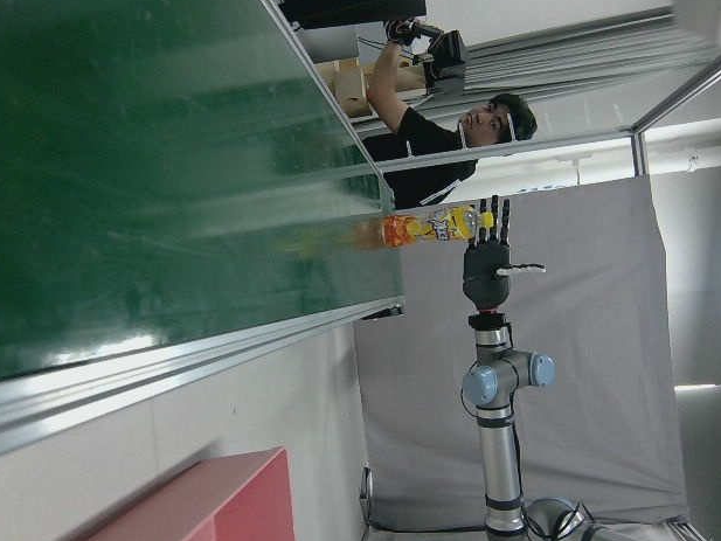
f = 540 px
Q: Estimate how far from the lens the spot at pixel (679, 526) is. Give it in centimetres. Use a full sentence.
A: Judging by eye, the spot at pixel (679, 526) is 151.6cm from the camera.
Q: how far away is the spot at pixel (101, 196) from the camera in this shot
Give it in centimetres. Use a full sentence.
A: The scene depth at the spot at pixel (101, 196) is 18.8cm.
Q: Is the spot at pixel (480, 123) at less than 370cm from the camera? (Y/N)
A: Y.
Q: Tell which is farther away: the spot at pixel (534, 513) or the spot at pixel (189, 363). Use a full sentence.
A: Measured from the camera, the farther of the spot at pixel (534, 513) and the spot at pixel (189, 363) is the spot at pixel (534, 513).
